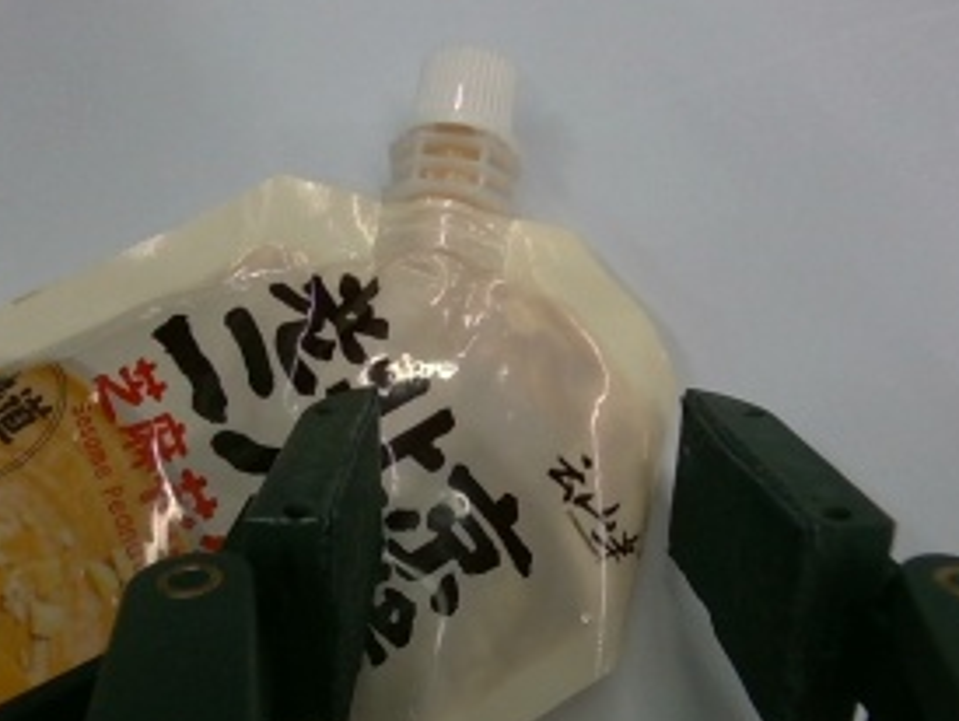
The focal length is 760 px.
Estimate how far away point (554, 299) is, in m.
0.120
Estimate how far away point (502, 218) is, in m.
0.124
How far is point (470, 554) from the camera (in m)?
0.106
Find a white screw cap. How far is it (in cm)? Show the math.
Location: (467, 78)
Edges: (423, 81), (512, 99)
Size in the image = √((512 - 423)² + (99 - 81)²) = 91 px
Actual size ≈ 1.5 cm
Distance from the camera = focal length · actual size / size in the image = 760 · 1.5 / 91 = 12.5 cm
